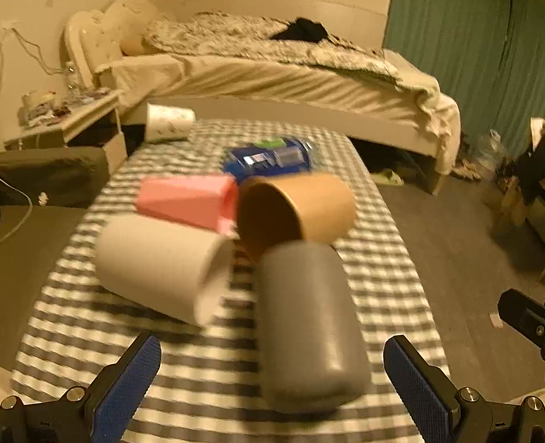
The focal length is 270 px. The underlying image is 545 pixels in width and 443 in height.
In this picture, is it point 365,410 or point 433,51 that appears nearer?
point 365,410

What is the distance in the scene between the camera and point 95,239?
0.26 meters

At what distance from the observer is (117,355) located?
0.548 feet

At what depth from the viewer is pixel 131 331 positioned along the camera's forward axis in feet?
0.61

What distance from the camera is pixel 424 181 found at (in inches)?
60.97

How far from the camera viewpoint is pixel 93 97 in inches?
35.50

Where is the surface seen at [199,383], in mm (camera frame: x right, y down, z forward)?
(-52, 112, 162)

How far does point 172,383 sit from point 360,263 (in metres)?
0.21

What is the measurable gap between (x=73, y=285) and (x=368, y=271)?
0.29 meters

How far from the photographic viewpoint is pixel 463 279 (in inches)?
37.91

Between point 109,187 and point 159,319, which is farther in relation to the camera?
point 109,187

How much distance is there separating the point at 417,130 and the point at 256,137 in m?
1.12

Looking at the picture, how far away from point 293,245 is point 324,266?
25mm

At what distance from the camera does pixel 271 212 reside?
268 mm

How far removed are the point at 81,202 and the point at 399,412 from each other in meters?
0.80

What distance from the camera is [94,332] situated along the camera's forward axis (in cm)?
17.6

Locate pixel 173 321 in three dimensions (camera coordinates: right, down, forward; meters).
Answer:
(-0.080, 0.078, 0.199)

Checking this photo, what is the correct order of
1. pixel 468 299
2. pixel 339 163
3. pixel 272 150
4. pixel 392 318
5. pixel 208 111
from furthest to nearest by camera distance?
pixel 208 111, pixel 468 299, pixel 339 163, pixel 272 150, pixel 392 318

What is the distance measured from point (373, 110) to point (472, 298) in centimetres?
97.0

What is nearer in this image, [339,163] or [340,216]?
[340,216]

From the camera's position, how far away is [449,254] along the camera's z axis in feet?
3.54

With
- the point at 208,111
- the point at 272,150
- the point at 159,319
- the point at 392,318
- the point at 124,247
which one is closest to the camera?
the point at 124,247

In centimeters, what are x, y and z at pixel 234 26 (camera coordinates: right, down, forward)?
(-24.0, -130.1, 145.5)
